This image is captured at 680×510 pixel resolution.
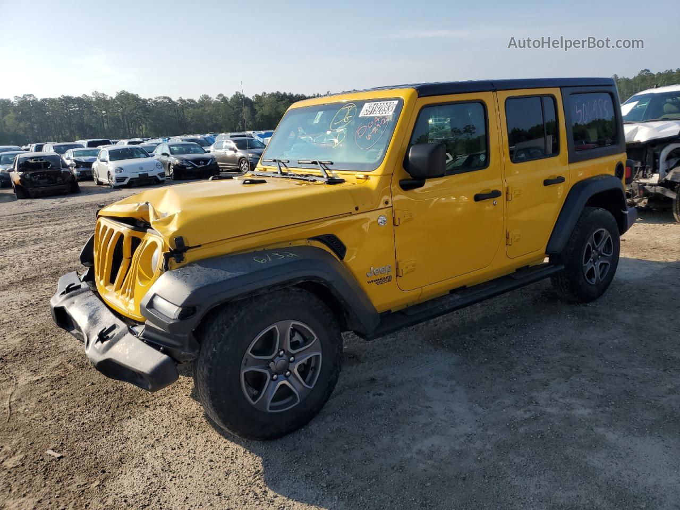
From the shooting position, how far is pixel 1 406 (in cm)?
347

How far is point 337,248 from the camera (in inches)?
121

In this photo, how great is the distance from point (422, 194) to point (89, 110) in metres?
88.9

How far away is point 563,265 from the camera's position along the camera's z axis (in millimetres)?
4477

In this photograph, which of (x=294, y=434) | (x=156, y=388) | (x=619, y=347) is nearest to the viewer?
(x=156, y=388)

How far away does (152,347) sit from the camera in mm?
2660

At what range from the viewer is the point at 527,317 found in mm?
4594

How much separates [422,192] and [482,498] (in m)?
1.89

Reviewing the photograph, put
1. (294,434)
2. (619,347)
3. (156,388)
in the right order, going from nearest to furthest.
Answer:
1. (156,388)
2. (294,434)
3. (619,347)

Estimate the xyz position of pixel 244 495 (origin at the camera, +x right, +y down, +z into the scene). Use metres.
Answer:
(-0.51, 1.29, 2.56)

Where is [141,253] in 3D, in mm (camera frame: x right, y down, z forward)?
(-1208, -11, 2918)

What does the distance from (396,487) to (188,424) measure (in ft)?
4.85

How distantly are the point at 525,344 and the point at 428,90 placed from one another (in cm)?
225

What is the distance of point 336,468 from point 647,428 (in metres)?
1.90

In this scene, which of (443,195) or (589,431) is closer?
(589,431)

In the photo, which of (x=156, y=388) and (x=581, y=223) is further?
(x=581, y=223)

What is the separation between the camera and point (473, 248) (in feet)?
12.2

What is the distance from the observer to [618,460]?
8.68 ft

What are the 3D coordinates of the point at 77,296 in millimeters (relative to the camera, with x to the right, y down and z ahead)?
(-1889, 300, 3447)

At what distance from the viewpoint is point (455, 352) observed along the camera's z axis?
13.1 ft

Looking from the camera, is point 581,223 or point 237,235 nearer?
point 237,235

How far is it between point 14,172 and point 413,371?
56.5ft

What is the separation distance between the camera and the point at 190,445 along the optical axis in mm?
2998
